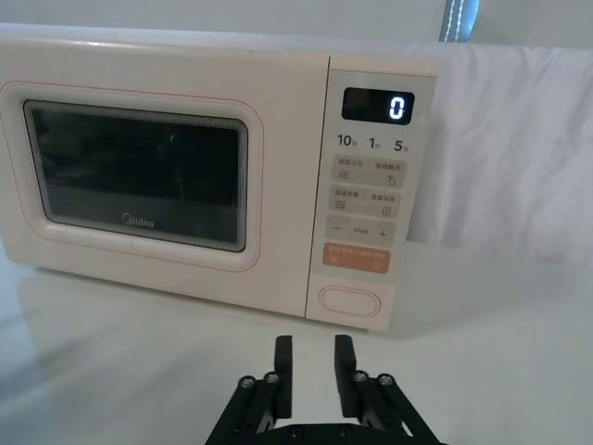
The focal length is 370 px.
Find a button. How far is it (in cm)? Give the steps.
Location: (355, 301)
Endpoints: (319, 295), (380, 306)
Size in pixels = √((380 − 319)² + (306 − 295)²) = 62 px
Actual size ≈ 5.8 cm
Depth = focal length × actual size / size in pixels = 370 × 5.8 / 62 = 34.6 cm
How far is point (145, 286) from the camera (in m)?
0.390
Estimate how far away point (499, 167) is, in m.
0.597
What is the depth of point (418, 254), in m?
0.543
